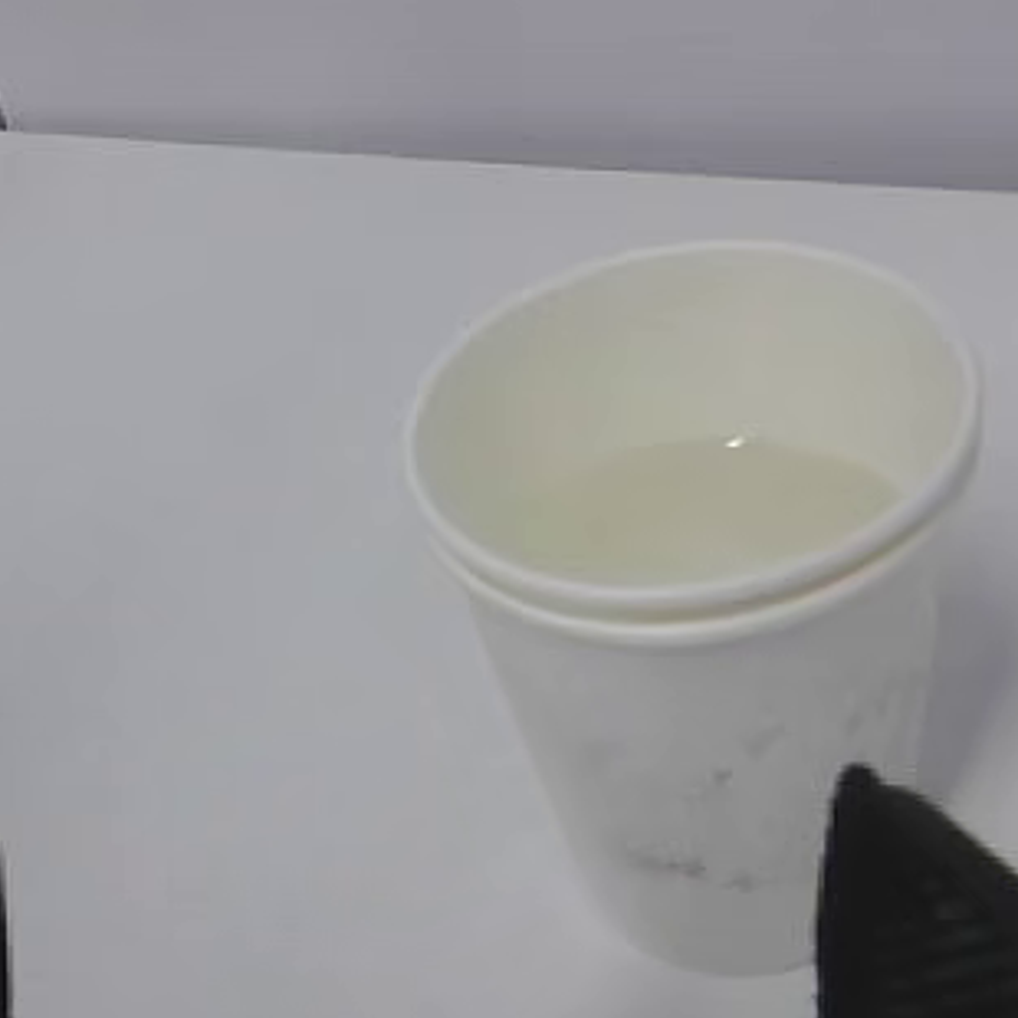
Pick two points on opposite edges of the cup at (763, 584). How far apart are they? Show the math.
Actual span ≈ 6.3 cm
Edge pixels: (508, 699), (957, 497)
Span in pixels = √((957 - 508)² + (699 - 497)²) = 492 px
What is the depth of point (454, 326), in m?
0.395
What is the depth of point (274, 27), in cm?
47.5
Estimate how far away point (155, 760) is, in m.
0.305
